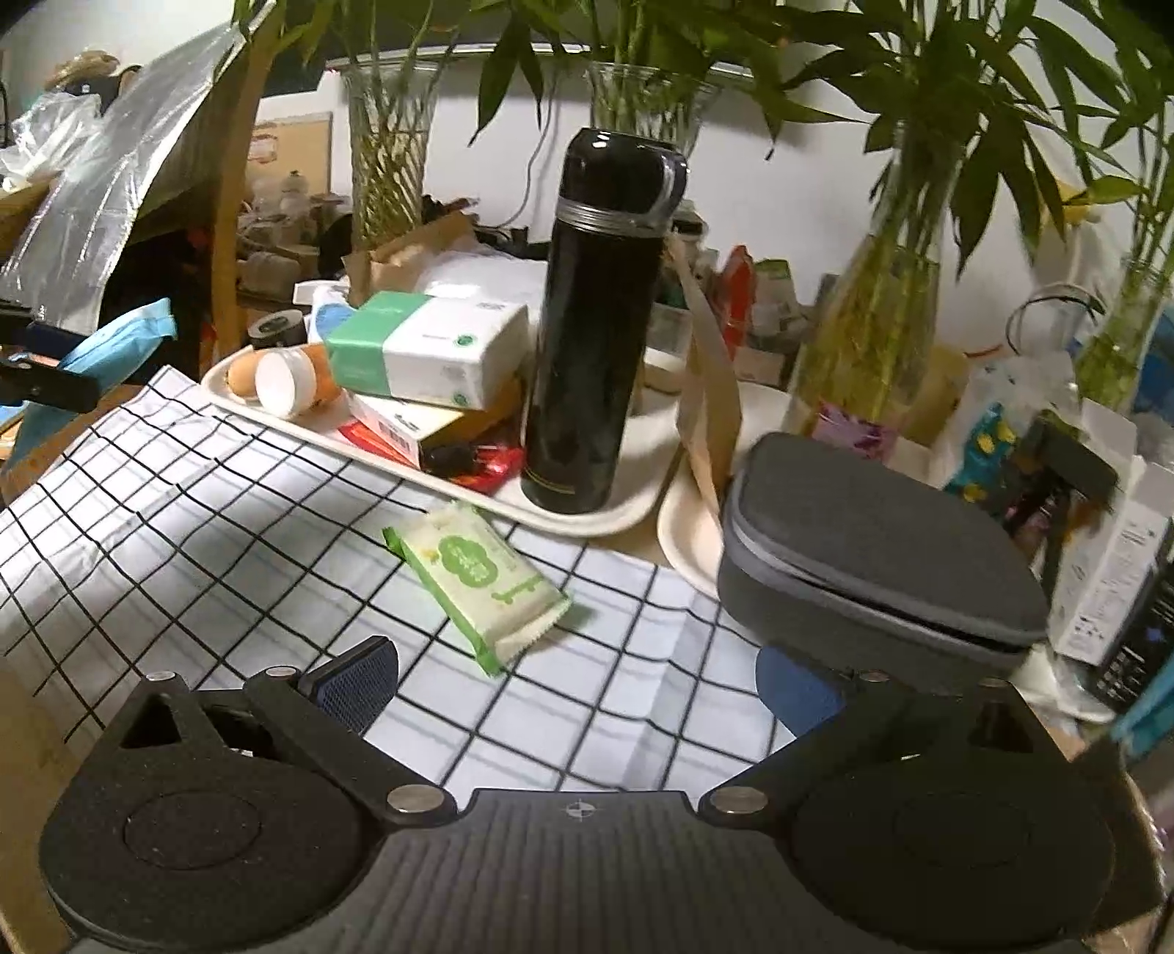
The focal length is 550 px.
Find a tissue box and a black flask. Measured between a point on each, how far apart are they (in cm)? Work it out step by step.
Tissue box: pixel (450, 352), depth ≈ 35.2 cm
Black flask: pixel (621, 190), depth ≈ 24.1 cm
Gap in the image plane ≈ 12.0 cm
Depth gap = 35.2 - 24.1 = 11.1 cm
Distance = √(gap in the image plane² + depth gap²) = √(12.0² + 11.1²) = 16.3 cm
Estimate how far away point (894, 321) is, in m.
0.36
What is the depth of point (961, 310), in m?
0.71
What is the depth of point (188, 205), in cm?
52.6
